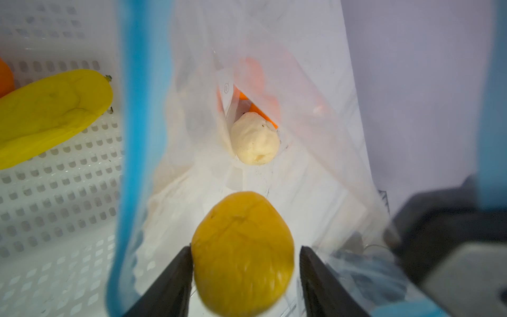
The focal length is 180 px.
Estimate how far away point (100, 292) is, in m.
0.212
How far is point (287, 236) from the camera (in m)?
0.093
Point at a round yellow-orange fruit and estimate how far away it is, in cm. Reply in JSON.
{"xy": [242, 240], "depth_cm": 8.3}
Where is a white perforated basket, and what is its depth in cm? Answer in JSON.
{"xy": [59, 190], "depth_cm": 19.3}
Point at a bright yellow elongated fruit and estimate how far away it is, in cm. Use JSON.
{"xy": [50, 109], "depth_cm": 15.2}
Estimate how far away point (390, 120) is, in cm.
54.5
